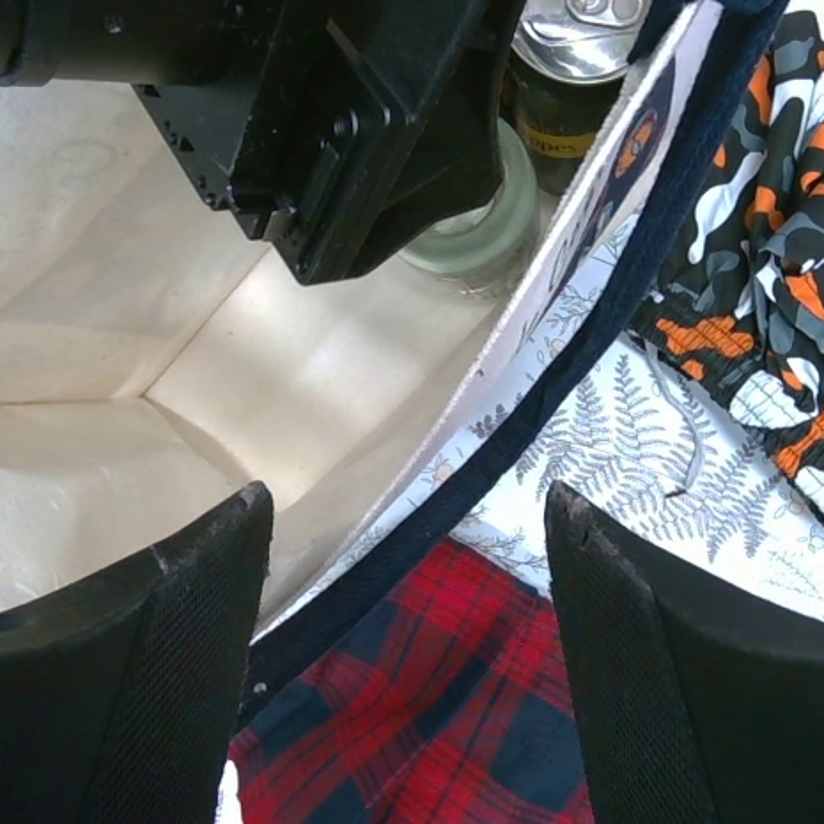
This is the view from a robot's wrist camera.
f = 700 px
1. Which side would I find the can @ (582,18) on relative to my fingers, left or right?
In this image, the can @ (582,18) sits on the gripper's right.
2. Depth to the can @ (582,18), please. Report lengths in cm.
The z-distance from the camera to the can @ (582,18) is 21.9cm.
